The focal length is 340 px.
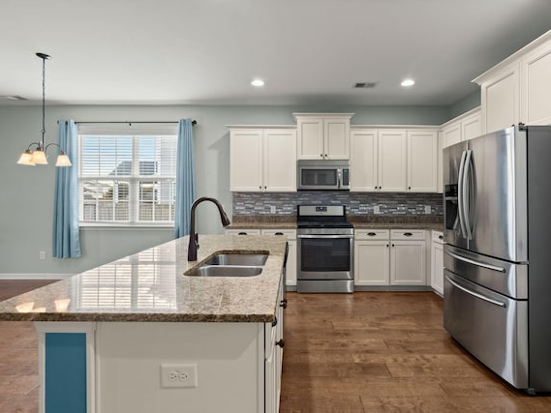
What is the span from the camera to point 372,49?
325 cm

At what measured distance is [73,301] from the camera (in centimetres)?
118

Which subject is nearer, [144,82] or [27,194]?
[144,82]

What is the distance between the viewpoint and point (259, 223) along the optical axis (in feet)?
15.7

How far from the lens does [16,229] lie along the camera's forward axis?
5.28 m

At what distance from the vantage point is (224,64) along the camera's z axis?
363 cm

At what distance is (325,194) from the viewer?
16.7 ft

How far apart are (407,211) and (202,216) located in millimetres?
3051

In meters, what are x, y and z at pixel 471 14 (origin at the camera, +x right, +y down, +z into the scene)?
(1.50, -1.47, 2.60)

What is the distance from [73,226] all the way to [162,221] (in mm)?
1252

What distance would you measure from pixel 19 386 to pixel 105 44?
283 cm

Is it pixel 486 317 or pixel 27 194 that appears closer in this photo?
pixel 486 317

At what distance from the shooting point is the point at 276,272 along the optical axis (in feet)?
5.42

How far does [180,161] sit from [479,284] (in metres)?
4.02

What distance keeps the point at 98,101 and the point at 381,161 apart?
13.6 ft

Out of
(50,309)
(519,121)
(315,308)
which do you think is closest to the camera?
(50,309)

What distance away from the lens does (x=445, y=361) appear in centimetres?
257

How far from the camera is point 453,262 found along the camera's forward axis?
9.28 ft

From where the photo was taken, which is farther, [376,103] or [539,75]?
[376,103]

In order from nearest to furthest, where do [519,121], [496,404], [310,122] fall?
[496,404] < [519,121] < [310,122]

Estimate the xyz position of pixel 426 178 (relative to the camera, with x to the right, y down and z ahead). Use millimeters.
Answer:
(2118, -393, 4761)

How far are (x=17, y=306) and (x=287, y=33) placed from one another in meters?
2.73

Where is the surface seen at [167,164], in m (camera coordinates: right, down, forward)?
(-1.64, -0.63, 5.26)
